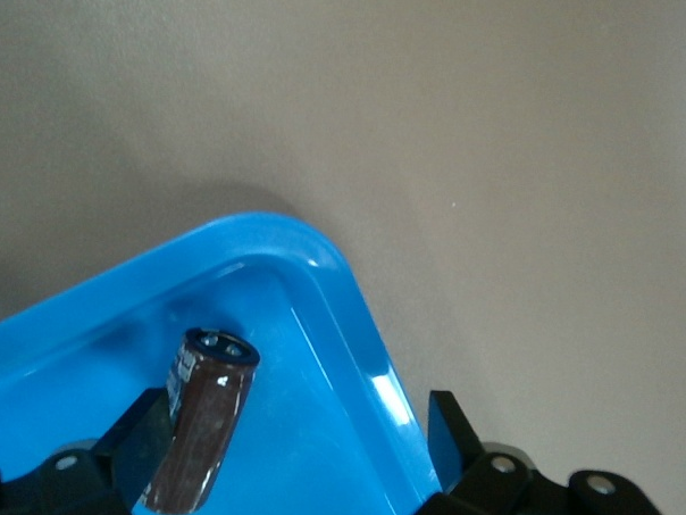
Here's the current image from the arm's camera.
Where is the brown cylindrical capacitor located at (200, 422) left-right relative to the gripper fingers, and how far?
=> 3.3 cm to the left
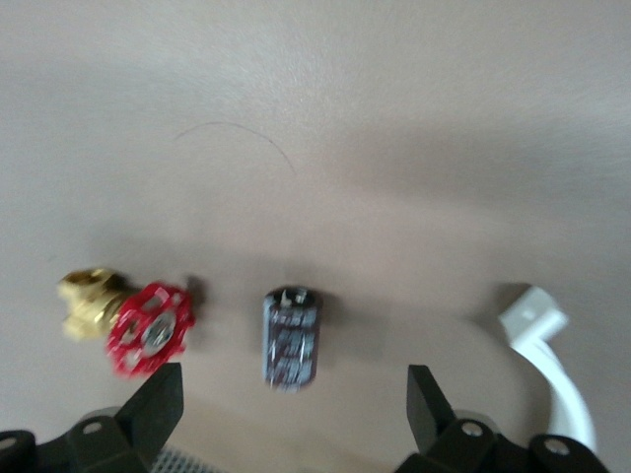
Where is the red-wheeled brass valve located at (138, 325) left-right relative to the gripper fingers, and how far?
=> 7.6 cm to the left
